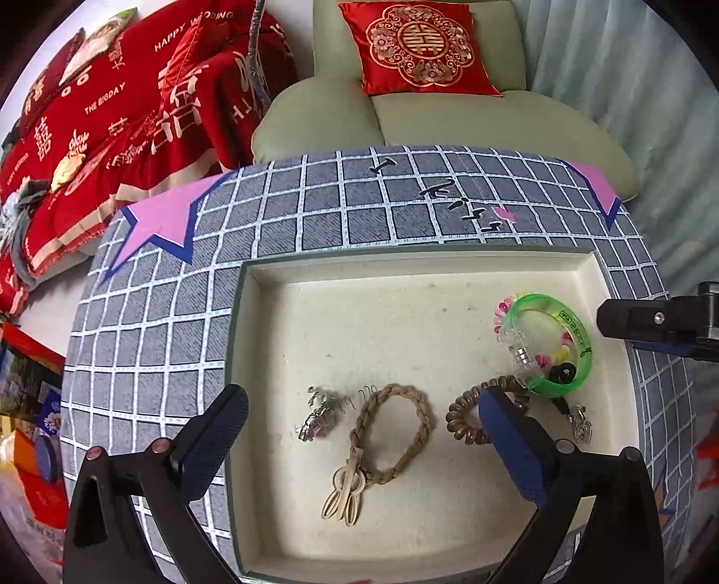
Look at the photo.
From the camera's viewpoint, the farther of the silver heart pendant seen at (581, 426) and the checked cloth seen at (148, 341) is the checked cloth.
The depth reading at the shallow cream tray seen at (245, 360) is 6.6 inches.
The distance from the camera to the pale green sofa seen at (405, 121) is 19.6 inches.
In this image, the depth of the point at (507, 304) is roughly 7.4 inches.
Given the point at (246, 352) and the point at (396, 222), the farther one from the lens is the point at (396, 222).
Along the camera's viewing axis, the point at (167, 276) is 8.5 inches out.
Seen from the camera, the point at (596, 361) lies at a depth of 6.6 inches.
